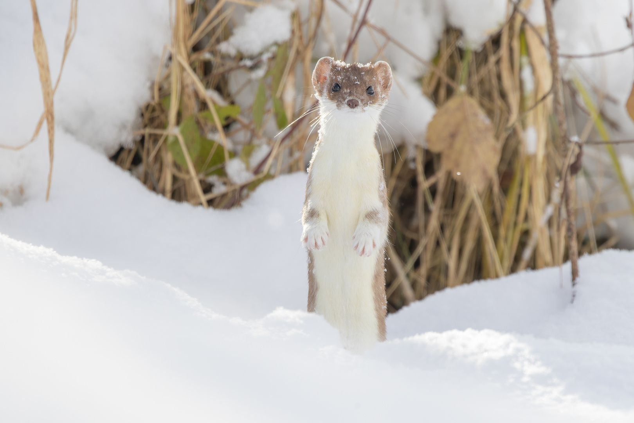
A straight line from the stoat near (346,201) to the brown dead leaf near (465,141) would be 0.187 meters long.
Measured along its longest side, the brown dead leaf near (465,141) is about 0.076 meters.
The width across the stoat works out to 0.052 meters.
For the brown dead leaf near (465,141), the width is 0.052 meters.
